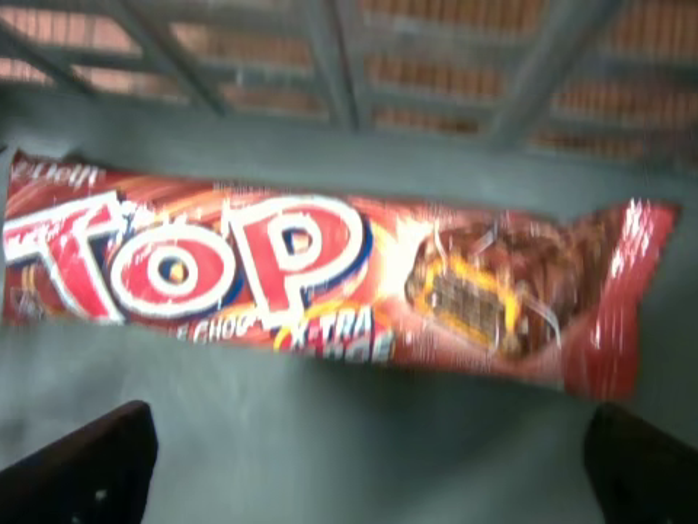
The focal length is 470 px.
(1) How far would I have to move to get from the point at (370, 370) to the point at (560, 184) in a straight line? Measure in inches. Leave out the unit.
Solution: 3
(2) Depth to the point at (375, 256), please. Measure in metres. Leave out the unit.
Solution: 0.12
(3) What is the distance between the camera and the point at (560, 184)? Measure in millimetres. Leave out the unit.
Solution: 124
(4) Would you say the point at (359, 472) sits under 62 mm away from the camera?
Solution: no
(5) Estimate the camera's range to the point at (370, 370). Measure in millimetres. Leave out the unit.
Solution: 136
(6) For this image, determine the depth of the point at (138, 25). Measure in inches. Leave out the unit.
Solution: 3
